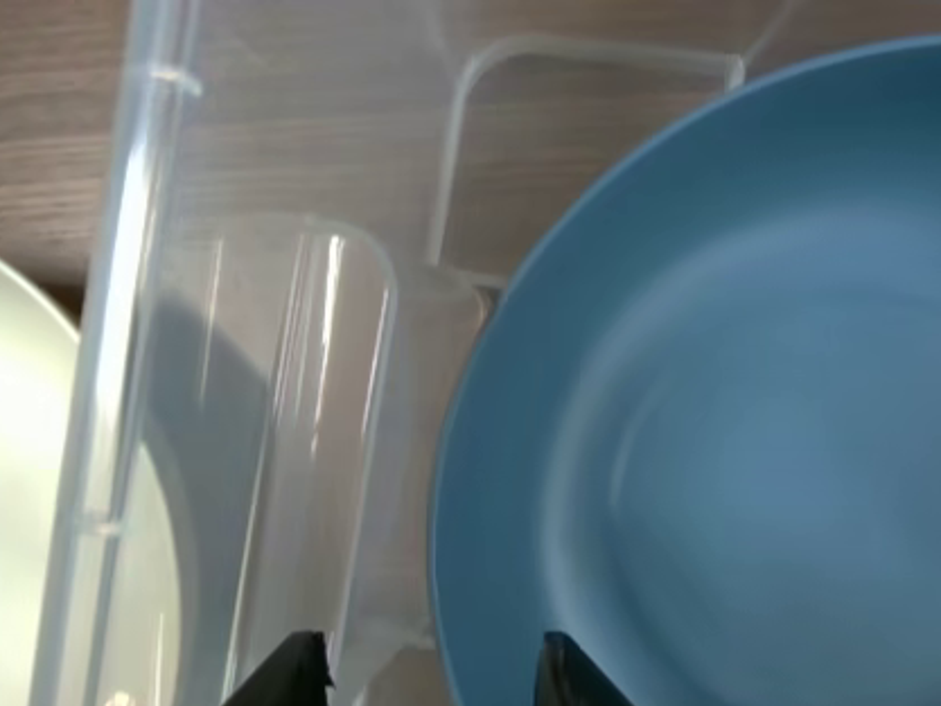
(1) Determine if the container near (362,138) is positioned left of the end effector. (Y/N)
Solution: Y
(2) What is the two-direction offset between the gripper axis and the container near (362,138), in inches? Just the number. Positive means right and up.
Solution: (-0.9, 1.9)
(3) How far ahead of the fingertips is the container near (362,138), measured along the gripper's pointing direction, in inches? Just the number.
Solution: 6.3
